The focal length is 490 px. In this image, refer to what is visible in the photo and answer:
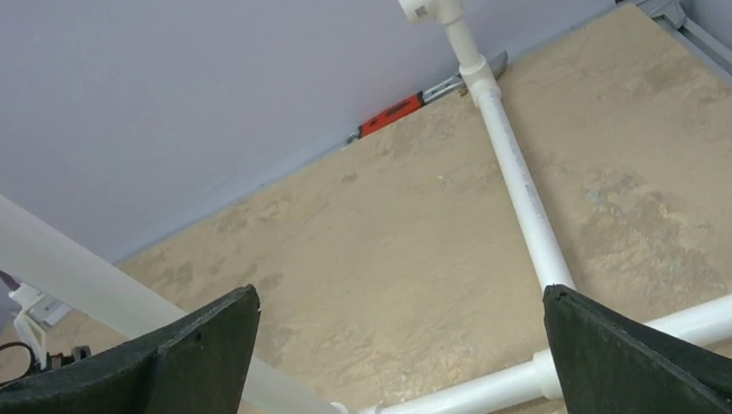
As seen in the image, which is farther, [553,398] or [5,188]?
[5,188]

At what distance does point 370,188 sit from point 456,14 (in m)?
0.220

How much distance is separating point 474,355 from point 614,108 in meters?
0.284

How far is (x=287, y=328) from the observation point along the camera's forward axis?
0.526 metres

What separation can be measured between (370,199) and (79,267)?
1.252 ft

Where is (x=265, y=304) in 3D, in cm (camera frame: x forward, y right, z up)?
(56.8, -11.3, -11.1)

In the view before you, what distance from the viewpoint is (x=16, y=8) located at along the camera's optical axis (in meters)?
0.580

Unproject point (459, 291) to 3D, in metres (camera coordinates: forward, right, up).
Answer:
(0.440, 0.085, -0.077)

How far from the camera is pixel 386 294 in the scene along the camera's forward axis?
48.3 cm

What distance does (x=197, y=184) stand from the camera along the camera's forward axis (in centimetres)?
76.6

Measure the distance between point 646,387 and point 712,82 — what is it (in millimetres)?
465

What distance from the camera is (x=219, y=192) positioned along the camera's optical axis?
0.777 metres

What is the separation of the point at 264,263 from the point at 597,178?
0.395 m

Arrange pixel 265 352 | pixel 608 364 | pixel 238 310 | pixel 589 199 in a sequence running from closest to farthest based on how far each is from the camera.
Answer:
pixel 608 364
pixel 238 310
pixel 589 199
pixel 265 352

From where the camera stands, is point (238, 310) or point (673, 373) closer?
point (673, 373)

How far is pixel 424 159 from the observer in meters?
0.578

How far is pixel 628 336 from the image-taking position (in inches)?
3.66

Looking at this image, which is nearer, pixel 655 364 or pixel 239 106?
pixel 655 364

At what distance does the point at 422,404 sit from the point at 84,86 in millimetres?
575

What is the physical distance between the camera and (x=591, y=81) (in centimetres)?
51.2

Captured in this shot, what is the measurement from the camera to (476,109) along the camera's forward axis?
583 millimetres

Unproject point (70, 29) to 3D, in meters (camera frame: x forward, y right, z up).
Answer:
(0.600, -0.344, 0.207)

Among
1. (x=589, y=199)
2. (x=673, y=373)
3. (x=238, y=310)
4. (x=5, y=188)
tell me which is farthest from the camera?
(x=5, y=188)
